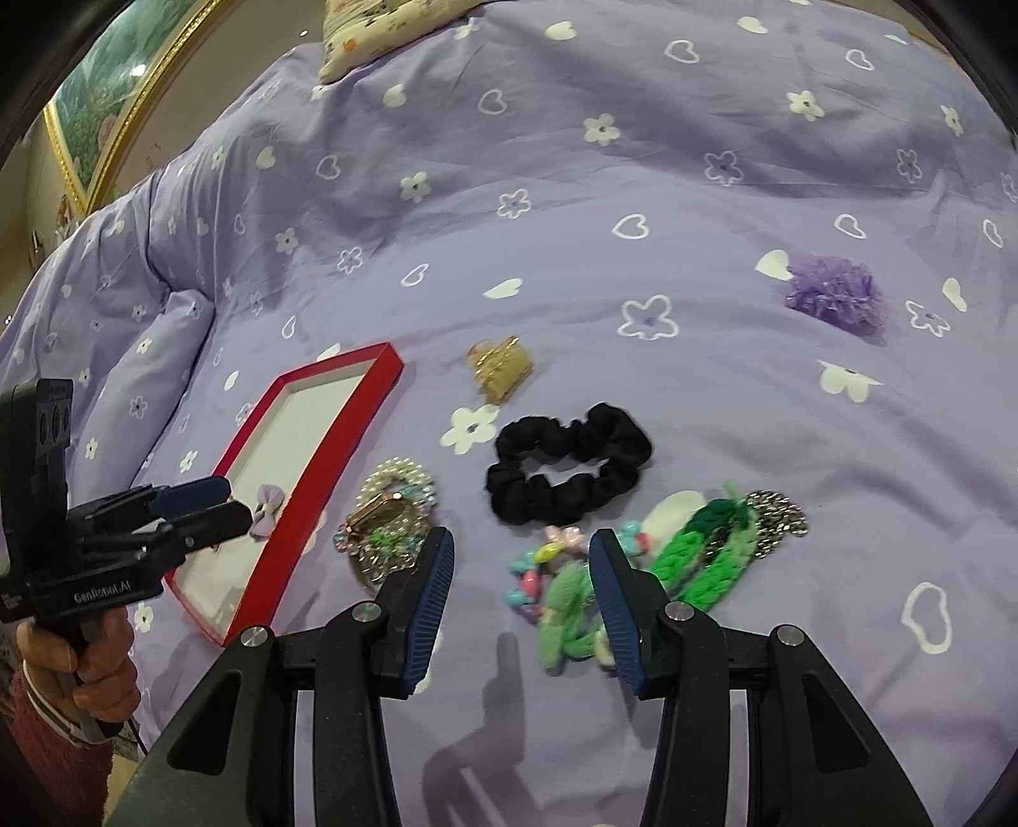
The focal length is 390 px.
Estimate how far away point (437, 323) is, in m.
0.352
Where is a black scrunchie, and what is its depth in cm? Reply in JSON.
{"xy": [609, 434], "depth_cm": 19.3}
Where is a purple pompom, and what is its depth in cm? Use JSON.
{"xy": [835, 291], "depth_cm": 18.3}
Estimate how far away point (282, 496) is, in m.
0.292
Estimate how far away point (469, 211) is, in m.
0.419
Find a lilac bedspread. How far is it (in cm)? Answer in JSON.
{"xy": [602, 182], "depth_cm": 35.8}
